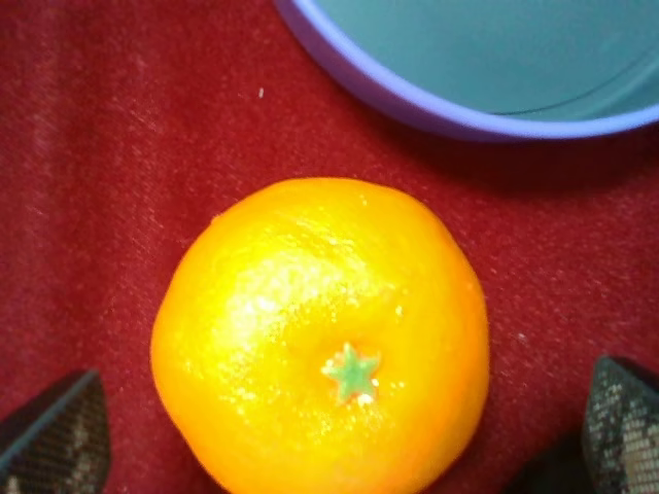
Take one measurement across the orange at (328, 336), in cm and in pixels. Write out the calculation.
True size ≈ 7.0 cm
Opposite edges: (152, 336), (487, 336)
Size in pixels = 487 − 152 = 335 px
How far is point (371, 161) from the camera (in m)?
0.173
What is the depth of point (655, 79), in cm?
16.7
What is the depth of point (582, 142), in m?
0.180
